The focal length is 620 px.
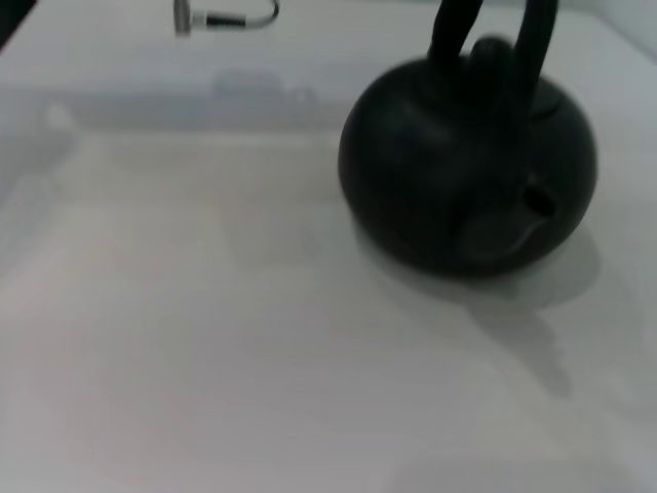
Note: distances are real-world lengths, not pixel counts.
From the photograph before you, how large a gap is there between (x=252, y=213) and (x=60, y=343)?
12.3cm

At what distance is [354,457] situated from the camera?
23.4 cm

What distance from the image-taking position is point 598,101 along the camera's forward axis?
19.77 inches

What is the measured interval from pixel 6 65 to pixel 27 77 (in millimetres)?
29

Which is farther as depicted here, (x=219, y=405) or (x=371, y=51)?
(x=371, y=51)

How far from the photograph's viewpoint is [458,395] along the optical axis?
26.0 centimetres

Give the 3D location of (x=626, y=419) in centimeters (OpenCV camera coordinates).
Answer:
(12.0, 7.1, 25.9)

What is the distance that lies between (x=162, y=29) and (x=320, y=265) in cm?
33.2

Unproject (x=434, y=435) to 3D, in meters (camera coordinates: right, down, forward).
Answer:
(0.039, 0.073, 0.244)

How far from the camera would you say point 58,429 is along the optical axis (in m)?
0.23

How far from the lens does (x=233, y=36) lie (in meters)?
0.54

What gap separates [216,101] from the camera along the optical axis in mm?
446

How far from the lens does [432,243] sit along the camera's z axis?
0.938ft

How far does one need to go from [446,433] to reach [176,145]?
9.83 inches

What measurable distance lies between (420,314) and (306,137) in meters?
0.17

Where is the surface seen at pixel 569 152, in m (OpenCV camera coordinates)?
(0.105, -0.043, 0.280)

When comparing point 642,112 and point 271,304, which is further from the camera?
point 642,112

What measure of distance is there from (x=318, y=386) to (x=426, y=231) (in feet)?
0.28

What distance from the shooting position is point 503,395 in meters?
0.26

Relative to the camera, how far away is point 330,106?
0.46 meters
